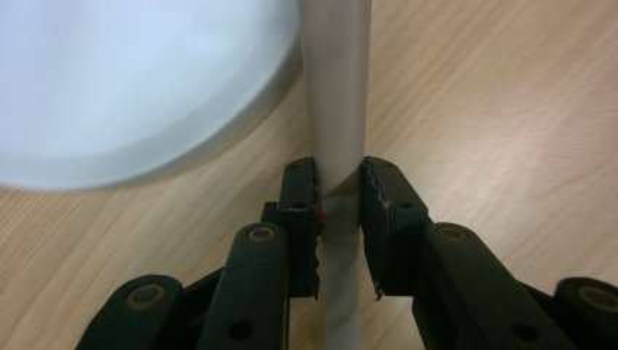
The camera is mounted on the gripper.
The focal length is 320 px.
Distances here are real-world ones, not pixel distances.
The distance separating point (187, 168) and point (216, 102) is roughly 3.1cm.
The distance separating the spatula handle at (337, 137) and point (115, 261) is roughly 11.1cm.
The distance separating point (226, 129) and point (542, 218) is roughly 12.7cm.
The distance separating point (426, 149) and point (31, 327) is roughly 18.0cm.
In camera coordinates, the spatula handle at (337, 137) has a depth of 8.4cm.
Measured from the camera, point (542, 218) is 12.1cm away.
